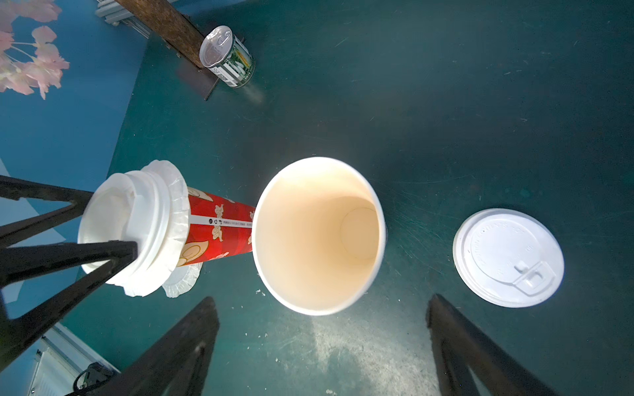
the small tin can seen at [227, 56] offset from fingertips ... 156 mm left; 104 mm up; 365 mm forward
